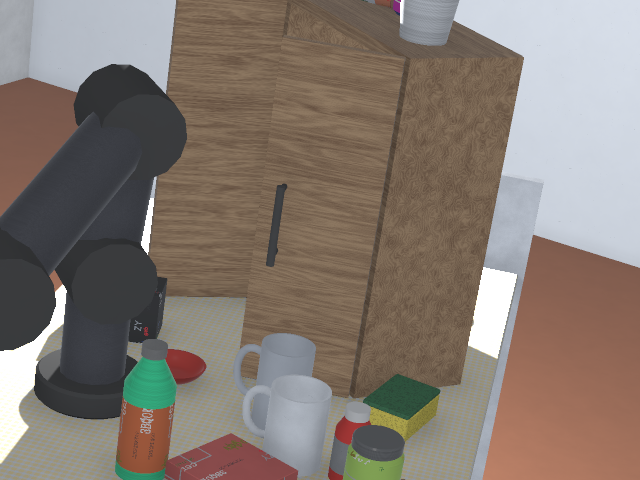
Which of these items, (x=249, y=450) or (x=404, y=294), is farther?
(x=404, y=294)

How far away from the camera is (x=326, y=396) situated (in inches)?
77.30

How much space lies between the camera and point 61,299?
2324 millimetres

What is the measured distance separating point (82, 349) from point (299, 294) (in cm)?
30.0

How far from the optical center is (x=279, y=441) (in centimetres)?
193.7

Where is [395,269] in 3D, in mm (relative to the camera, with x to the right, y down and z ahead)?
(100, 39, 2112)

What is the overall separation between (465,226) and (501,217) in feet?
1.67

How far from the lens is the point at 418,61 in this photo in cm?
199.7

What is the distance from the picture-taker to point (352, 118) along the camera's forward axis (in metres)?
2.02

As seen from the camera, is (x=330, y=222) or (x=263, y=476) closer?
(x=263, y=476)

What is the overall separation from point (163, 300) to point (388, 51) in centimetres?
49.9

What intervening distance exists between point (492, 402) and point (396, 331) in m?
0.65

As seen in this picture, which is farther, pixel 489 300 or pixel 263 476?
pixel 489 300

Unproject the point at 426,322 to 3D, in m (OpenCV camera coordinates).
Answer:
(0.145, 0.112, 2.175)

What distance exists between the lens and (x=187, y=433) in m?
2.01

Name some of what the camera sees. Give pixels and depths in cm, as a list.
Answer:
- sponge (403, 405): 207.8 cm
- mug (293, 420): 192.1 cm

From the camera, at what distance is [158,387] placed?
1.84 m

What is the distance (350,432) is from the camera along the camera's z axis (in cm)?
192.1
